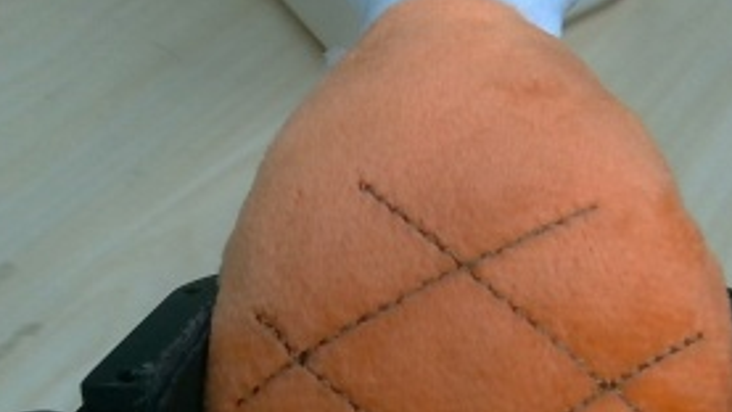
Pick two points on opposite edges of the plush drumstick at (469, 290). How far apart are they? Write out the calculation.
True size ≈ 6.2 cm
Endpoints: (220, 290), (722, 290)
Size in pixels = 722 − 220 = 502 px
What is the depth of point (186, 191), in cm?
21.5
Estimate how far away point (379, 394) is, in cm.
6.3
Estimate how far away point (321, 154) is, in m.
0.072
